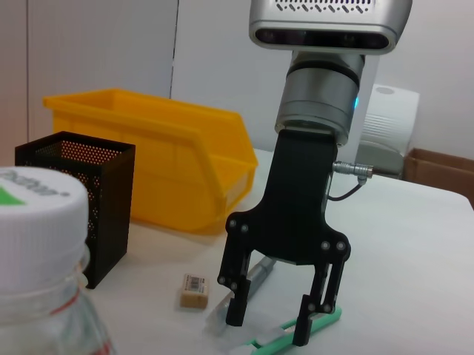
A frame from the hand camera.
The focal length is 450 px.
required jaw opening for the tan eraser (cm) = 2.2
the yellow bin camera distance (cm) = 46.2
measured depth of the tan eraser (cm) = 37.3
